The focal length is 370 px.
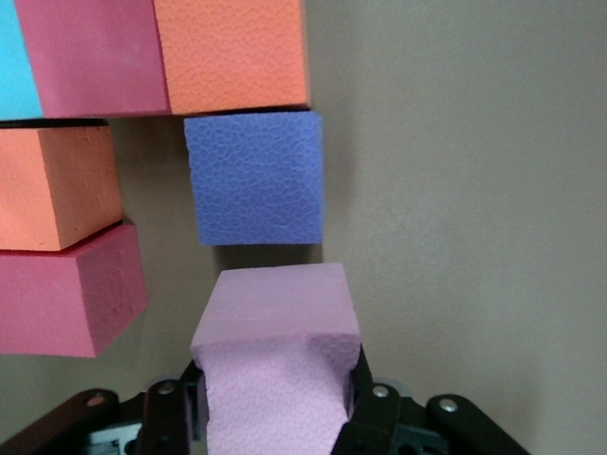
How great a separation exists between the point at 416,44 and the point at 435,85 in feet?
0.081

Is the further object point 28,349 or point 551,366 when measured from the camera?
point 551,366

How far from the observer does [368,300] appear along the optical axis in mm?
243

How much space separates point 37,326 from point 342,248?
17.7 centimetres

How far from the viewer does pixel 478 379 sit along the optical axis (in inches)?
10.00

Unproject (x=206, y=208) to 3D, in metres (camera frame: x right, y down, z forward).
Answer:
(-0.046, -0.011, 0.169)

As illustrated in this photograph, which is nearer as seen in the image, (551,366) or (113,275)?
(113,275)

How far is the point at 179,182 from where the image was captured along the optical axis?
0.750ft

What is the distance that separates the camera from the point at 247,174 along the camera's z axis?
16.4 cm

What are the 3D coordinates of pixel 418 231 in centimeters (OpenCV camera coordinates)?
(7.0, 0.0, 22.8)

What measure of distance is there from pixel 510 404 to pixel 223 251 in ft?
0.747

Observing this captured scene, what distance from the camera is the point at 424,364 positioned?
253 mm

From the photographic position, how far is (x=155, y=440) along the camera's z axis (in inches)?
3.36

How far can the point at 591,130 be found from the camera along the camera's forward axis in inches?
8.08

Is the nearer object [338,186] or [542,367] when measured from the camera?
[338,186]

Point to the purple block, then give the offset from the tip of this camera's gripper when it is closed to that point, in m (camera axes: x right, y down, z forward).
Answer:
(255, 178), offset (-0.012, -0.086, 0.000)

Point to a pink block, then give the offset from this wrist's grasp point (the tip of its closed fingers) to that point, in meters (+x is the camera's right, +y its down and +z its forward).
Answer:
(274, 365), offset (-0.001, -0.016, -0.039)

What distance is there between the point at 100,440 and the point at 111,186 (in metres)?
0.161

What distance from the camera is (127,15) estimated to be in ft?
0.489
